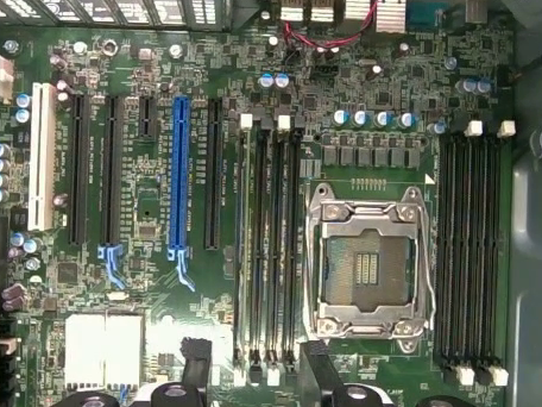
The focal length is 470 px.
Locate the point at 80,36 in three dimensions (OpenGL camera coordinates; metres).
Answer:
(-0.117, 0.102, -0.272)

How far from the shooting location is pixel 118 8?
24.6 centimetres

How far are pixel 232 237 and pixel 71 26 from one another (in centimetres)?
16.3

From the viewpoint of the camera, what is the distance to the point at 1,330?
0.878 feet

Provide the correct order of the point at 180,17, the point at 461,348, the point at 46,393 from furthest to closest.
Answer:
the point at 461,348
the point at 46,393
the point at 180,17

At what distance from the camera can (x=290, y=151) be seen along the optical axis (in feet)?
0.937

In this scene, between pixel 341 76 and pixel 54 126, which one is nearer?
pixel 54 126

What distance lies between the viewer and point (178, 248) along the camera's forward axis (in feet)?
0.899

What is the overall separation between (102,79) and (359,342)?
226 mm

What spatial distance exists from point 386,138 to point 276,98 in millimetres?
73

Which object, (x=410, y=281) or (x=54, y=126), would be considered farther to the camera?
(x=410, y=281)

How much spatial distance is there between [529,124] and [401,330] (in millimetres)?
146

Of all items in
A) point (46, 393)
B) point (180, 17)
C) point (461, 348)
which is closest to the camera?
point (180, 17)

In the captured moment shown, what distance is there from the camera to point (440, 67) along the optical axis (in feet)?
0.974

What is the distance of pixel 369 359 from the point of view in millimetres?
300

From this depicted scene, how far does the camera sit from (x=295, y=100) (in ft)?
0.944

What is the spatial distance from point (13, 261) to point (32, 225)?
0.032 m

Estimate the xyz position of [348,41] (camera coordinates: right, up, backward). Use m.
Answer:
(0.045, 0.094, -0.269)

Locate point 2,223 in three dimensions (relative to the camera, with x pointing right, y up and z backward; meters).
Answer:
(-0.158, -0.012, -0.264)

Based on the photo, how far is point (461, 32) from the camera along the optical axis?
0.291 meters

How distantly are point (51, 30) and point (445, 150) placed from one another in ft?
0.828

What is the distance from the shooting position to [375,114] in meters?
0.291

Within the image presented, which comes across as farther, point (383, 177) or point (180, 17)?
point (383, 177)
